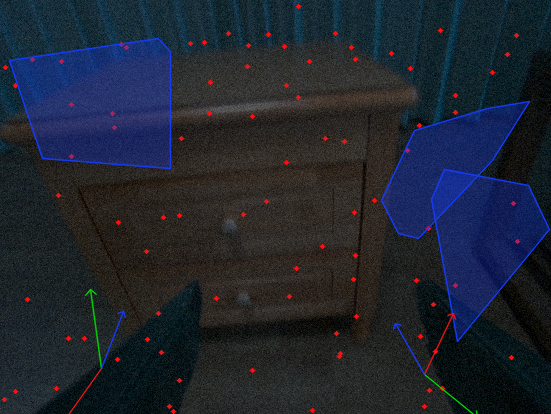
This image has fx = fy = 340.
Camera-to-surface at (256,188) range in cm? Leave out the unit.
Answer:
45.3
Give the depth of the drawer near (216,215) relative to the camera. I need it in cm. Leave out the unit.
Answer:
47.4
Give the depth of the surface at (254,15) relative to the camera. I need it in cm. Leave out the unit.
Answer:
138.2
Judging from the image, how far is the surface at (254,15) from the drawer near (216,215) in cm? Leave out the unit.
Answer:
120.9
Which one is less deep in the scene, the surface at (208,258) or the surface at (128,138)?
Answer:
surface at (128,138)
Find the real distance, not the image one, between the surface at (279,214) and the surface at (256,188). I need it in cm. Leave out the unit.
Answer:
5.3
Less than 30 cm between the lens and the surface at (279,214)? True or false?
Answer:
False.
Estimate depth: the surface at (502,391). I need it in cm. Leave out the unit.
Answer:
6.7
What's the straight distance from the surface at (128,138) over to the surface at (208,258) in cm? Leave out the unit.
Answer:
21.1
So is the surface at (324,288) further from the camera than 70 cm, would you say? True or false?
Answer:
False.
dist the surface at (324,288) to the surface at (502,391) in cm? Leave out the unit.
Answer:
51.1
